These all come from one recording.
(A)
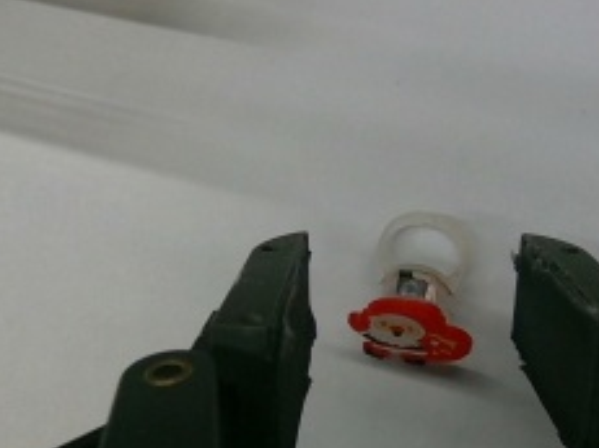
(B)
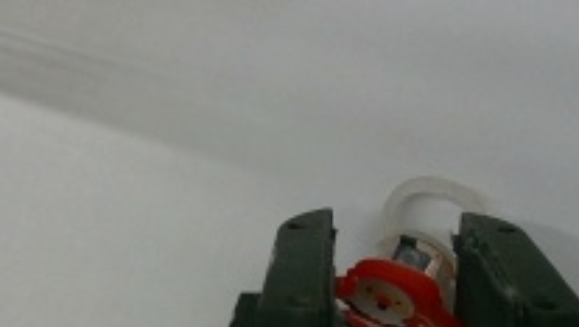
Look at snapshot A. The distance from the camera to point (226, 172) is 5.8 inches.
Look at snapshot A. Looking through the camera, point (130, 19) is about 6.6 inches away.
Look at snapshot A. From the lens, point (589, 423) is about 2.6 inches away.
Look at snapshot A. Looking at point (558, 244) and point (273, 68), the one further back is point (273, 68).
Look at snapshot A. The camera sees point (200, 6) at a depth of 6.4 inches.
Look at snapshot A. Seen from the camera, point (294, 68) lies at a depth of 5.9 inches.
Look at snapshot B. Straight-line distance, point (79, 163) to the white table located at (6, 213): 0.8 inches.
